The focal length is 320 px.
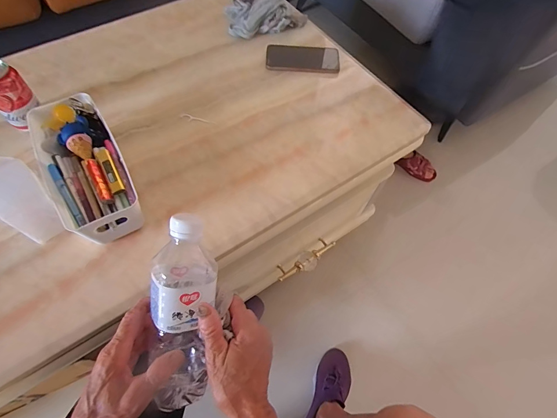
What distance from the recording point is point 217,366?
304 millimetres

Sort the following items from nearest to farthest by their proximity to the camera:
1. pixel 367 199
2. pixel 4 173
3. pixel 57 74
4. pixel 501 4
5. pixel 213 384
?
pixel 213 384 < pixel 4 173 < pixel 501 4 < pixel 57 74 < pixel 367 199

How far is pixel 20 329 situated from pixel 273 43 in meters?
0.727

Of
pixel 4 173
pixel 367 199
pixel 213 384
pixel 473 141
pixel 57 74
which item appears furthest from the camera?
pixel 473 141

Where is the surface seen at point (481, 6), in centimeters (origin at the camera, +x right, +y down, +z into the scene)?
(36.8, -36.6, 62.1)

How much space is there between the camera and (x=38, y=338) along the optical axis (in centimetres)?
43.3

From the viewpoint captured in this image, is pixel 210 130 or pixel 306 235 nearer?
pixel 210 130

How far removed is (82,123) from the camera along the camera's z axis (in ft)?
1.671

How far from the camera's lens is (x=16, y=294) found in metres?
0.458

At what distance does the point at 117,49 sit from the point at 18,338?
614 mm

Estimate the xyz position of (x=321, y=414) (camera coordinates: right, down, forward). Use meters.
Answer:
(0.093, 0.449, 0.689)

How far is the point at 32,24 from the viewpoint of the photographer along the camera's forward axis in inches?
42.45

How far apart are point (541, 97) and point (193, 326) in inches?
82.56

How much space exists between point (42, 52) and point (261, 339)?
774mm

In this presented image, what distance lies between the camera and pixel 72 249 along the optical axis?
499mm

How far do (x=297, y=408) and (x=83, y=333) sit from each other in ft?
1.777

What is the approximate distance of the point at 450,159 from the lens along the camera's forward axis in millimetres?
1800

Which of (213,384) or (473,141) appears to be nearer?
(213,384)

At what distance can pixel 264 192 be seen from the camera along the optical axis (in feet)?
1.865

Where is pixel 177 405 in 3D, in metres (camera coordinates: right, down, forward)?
(-0.112, 0.216, 0.343)

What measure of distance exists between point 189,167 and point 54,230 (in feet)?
0.787

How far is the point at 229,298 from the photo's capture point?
34.7 centimetres

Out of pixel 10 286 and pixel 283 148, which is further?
pixel 283 148
